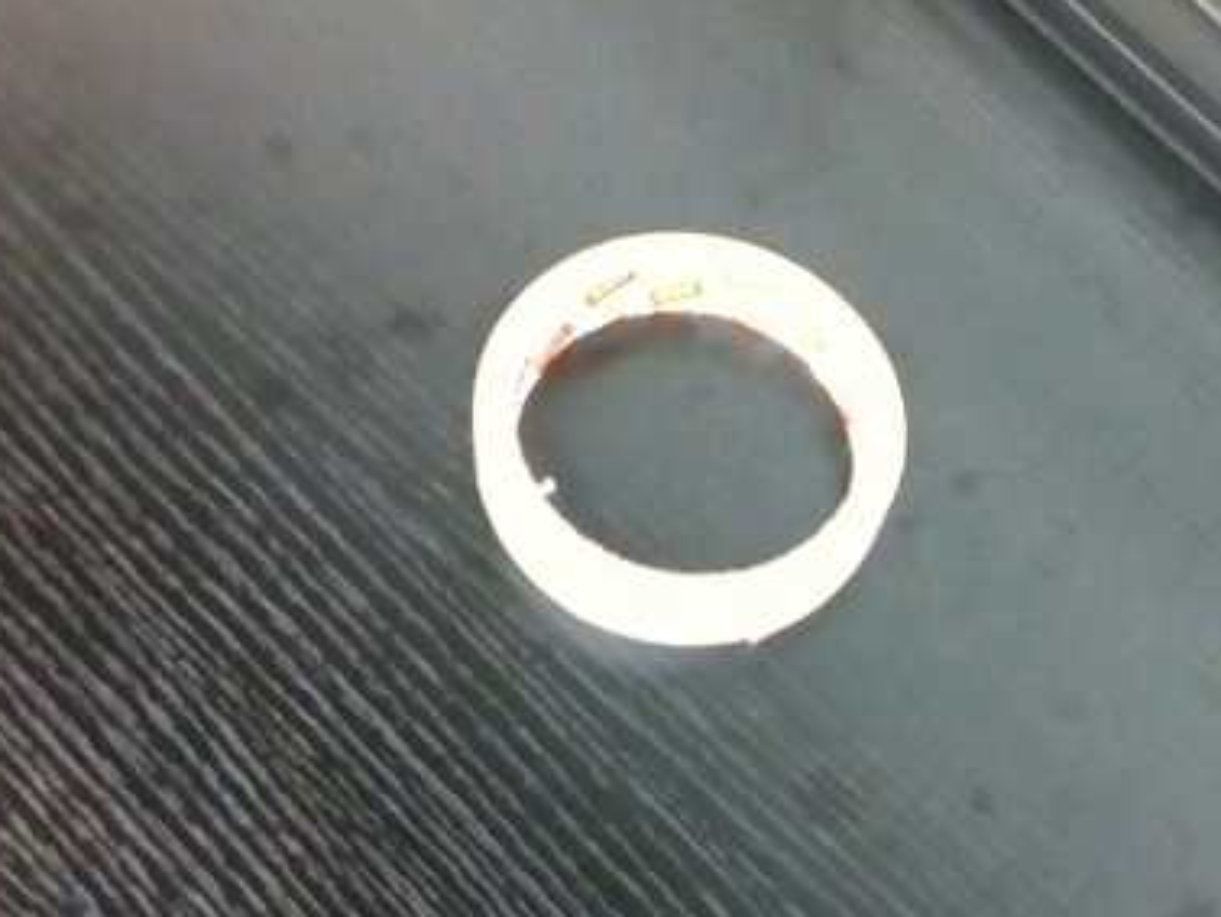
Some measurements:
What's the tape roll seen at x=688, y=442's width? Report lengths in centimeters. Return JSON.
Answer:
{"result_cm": 9.5}
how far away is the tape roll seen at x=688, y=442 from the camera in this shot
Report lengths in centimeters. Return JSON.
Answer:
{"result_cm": 44.6}
